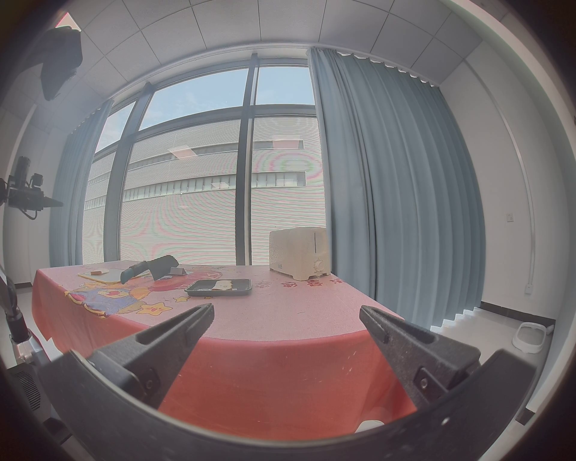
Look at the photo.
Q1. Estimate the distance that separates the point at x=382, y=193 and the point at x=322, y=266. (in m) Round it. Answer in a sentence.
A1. The point at x=382, y=193 and the point at x=322, y=266 are 0.80 metres apart.

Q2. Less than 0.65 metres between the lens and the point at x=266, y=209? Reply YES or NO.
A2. NO

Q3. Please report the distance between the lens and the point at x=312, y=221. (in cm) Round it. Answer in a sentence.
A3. The point at x=312, y=221 has a depth from the camera of 110 centimetres.

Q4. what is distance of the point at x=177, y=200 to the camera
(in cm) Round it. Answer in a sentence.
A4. Seen from the camera, the point at x=177, y=200 lies at a depth of 109 centimetres.

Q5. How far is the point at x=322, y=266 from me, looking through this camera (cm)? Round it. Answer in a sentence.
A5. The point at x=322, y=266 lies at roughly 49 centimetres from the camera.

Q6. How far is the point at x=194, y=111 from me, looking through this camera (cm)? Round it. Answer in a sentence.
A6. From the viewpoint of this photo, the point at x=194, y=111 is 114 centimetres away.

